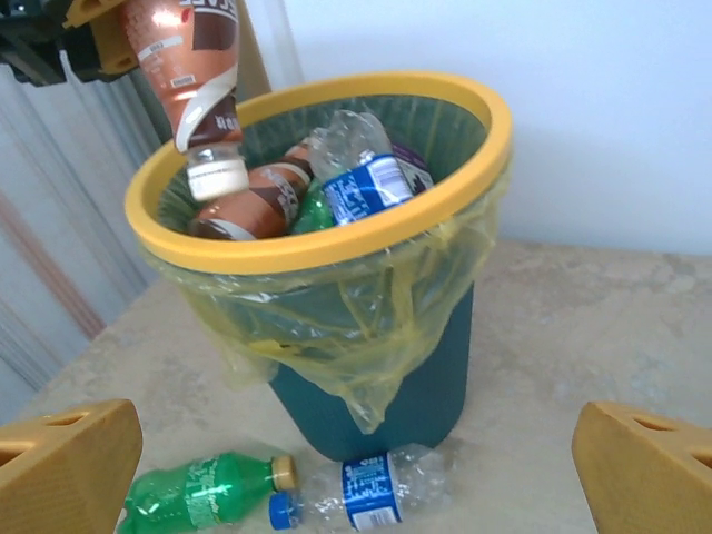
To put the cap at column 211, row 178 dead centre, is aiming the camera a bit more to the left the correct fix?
yes
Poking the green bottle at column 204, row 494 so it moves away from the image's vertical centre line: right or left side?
right
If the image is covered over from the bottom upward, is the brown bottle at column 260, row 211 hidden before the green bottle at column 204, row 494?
no
